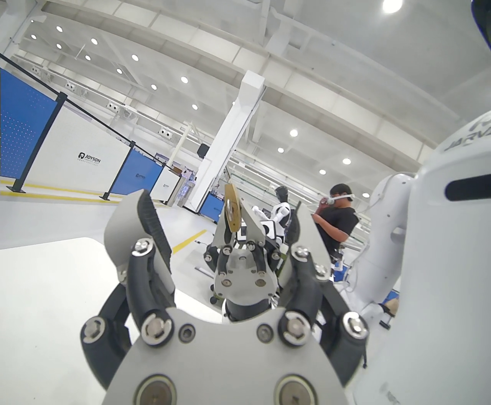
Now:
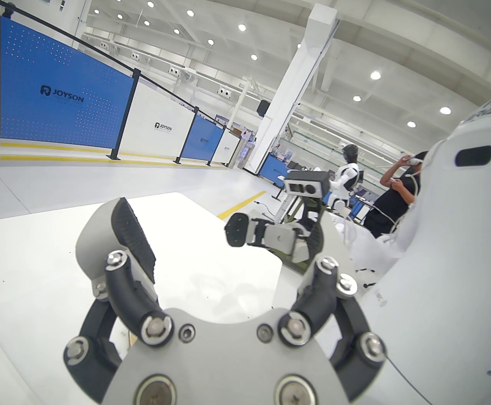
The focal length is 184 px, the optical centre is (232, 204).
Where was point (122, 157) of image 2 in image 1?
[28, 189]
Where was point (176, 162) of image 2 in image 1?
[104, 198]
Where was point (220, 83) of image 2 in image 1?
[161, 124]
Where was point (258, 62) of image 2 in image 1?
[198, 112]
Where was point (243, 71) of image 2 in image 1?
[184, 116]
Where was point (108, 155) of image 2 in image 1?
[9, 186]
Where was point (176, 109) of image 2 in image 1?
[108, 141]
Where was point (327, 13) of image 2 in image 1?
[257, 79]
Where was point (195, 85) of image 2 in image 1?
[135, 123]
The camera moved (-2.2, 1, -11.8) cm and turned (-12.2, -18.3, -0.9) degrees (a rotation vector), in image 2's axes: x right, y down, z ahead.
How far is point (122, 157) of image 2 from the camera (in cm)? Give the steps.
Match in image 1: (28, 189)
Lens distortion: too large to triangulate
Depth ≈ 260.2 cm
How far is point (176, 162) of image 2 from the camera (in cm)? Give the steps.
Match in image 1: (104, 198)
Lens distortion: small
Without the rotation = (104, 198) rotated by (12.2, 18.3, 0.9) degrees = (176, 160)
Parallax in y = 160 − 162 = -2 px, too small to triangulate
Depth ≈ 372.3 cm
